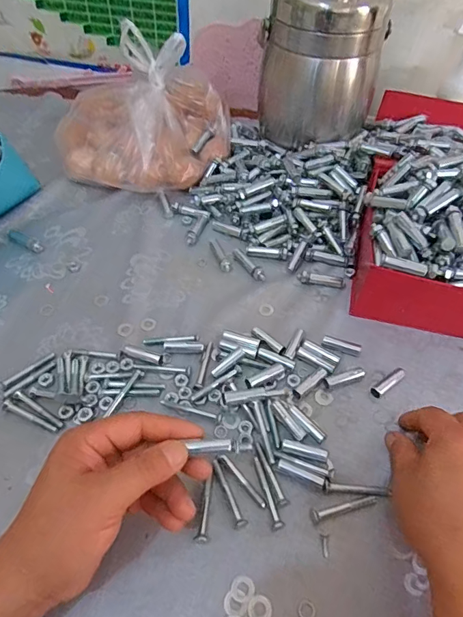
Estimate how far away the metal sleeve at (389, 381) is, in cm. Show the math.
Edges: (372, 395), (404, 369)
True span: about 3.9 cm
Span in pixels = sqrt((404 - 372)^2 + (395 - 369)^2) = 41 px
Focal length: about 420 px
Distance = focal length * true span / span in pixels = 420 * 3.9 / 41 = 40.0 cm
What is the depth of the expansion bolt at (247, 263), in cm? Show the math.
Edges: (233, 250), (264, 281)
True span: about 5.2 cm
Span in pixels = sqrt((264 - 233)^2 + (281 - 250)^2) = 44 px
Distance = focal length * true span / span in pixels = 420 * 5.2 / 44 = 49.6 cm
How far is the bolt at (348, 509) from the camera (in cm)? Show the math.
Edges: (311, 519), (375, 496)
True span: about 5.3 cm
Span in pixels = sqrt((375 - 311)^2 + (519 - 496)^2) = 68 px
Distance = focal length * true span / span in pixels = 420 * 5.3 / 68 = 32.7 cm
